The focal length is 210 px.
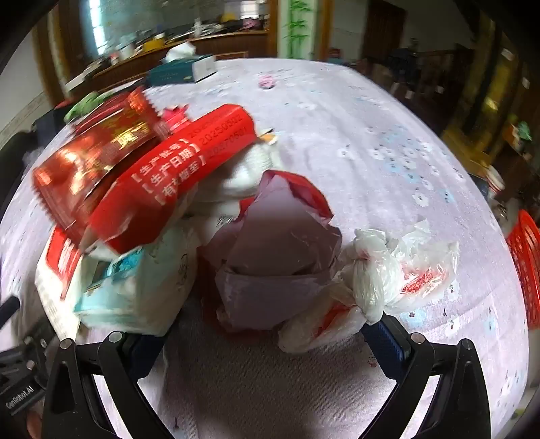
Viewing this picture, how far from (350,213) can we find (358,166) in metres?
0.061

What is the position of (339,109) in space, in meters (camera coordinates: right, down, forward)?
(0.105, -0.178, 0.248)

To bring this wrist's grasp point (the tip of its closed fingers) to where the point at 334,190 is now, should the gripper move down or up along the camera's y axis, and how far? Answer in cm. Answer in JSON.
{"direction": "up", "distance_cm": 6.9}

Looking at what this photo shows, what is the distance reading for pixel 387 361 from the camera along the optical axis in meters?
0.061

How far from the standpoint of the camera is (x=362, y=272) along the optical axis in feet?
0.255

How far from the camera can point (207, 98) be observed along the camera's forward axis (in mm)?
272

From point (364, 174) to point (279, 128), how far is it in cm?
10.4

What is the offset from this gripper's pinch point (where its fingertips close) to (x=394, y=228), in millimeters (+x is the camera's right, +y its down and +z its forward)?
(95, -39, 6)

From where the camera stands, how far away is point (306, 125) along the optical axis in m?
0.213

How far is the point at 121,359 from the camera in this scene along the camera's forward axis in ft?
0.166

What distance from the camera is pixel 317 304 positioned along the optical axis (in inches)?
3.29

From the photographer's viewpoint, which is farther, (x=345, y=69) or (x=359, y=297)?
(x=345, y=69)

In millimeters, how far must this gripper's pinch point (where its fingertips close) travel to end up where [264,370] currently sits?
53

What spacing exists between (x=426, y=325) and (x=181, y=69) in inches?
21.61

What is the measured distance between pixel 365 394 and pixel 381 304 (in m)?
0.059

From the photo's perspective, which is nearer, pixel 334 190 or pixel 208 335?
pixel 208 335

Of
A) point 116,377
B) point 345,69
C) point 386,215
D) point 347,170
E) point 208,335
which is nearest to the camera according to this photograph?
point 116,377

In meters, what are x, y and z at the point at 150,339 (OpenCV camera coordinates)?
(-0.051, 0.047, 0.072)

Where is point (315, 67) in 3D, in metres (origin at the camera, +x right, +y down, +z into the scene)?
(0.133, -0.447, 0.418)

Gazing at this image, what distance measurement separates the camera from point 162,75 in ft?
1.098

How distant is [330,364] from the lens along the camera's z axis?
0.293 feet

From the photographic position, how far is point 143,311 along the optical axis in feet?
0.219

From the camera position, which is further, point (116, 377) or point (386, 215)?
point (386, 215)

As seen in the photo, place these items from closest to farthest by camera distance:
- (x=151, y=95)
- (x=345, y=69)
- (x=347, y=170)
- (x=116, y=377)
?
(x=116, y=377), (x=347, y=170), (x=151, y=95), (x=345, y=69)

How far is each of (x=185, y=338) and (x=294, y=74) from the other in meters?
0.495

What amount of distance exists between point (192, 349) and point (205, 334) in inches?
0.46

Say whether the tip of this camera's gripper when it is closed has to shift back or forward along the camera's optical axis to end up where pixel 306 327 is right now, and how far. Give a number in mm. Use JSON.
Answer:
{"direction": "back", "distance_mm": 47}
